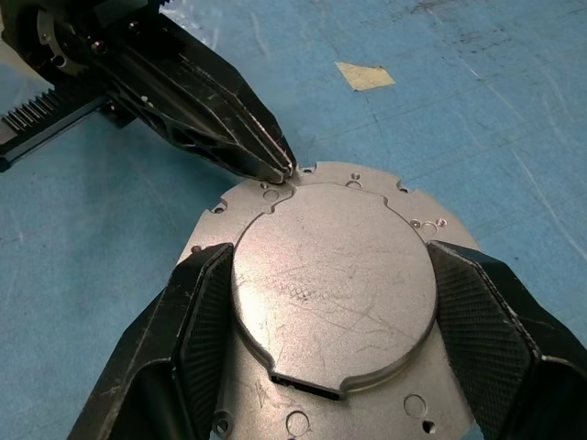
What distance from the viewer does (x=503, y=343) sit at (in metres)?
0.067

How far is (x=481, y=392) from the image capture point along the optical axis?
73 millimetres

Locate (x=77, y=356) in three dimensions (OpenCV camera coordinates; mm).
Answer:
(-77, 49, 129)

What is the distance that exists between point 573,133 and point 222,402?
20.3 cm

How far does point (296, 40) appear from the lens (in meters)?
0.226

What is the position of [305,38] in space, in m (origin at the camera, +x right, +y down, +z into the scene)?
(0.010, -0.114, 0.227)

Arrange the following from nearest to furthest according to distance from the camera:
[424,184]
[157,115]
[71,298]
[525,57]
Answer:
[157,115] < [71,298] < [424,184] < [525,57]

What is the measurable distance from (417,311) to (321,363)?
0.087ft

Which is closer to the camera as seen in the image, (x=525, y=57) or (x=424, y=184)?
(x=424, y=184)

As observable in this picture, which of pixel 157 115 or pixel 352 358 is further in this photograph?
pixel 157 115

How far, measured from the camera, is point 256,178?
0.121m

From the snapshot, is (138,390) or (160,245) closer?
(138,390)

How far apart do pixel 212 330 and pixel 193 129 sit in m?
0.063

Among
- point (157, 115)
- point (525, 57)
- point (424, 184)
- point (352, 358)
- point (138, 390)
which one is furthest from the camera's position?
point (525, 57)

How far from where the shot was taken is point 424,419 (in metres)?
0.077

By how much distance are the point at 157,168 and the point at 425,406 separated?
149 mm

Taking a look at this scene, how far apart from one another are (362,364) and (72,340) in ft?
0.363

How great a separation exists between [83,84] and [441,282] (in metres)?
0.136

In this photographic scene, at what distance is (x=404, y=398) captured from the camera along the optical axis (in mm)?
79

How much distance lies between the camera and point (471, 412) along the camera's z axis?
0.080m

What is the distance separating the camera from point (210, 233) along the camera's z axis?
0.108m

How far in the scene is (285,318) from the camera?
0.086m

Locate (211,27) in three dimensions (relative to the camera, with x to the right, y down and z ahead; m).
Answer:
(-0.052, -0.128, 0.238)
